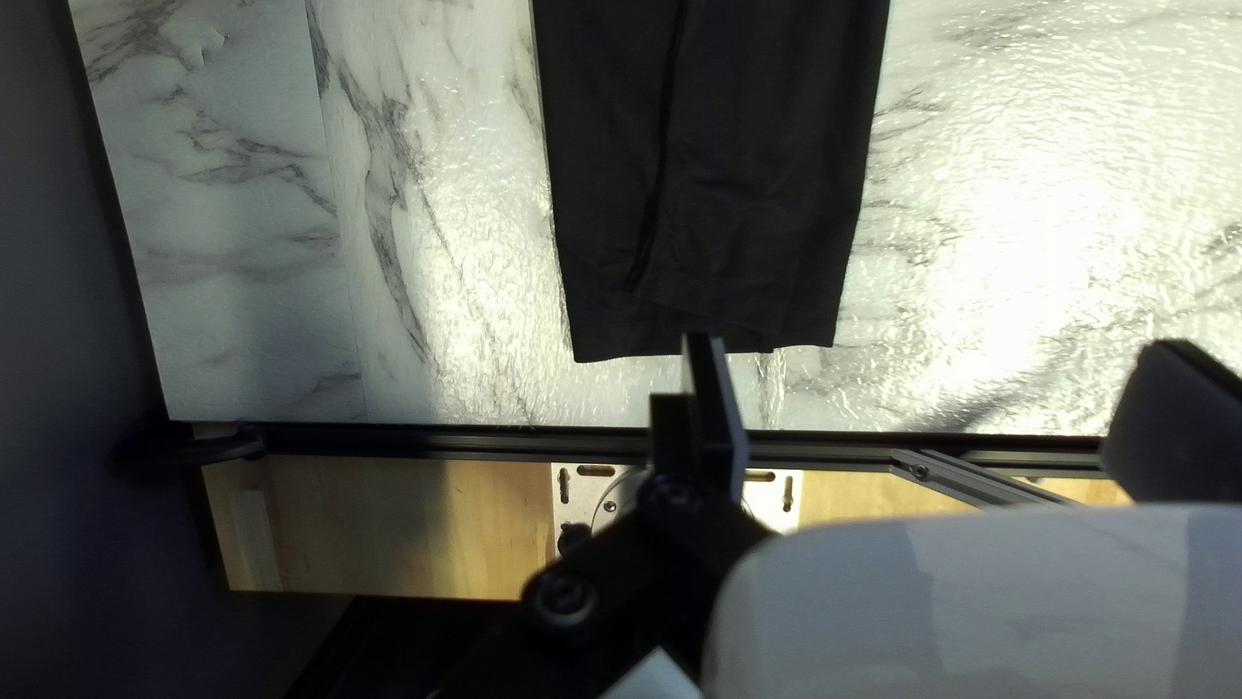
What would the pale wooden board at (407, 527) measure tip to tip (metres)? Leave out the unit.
0.280
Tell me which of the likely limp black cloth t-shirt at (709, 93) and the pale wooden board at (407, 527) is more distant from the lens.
pale wooden board
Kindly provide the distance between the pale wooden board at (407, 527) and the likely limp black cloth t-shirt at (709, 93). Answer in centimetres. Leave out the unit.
39.8
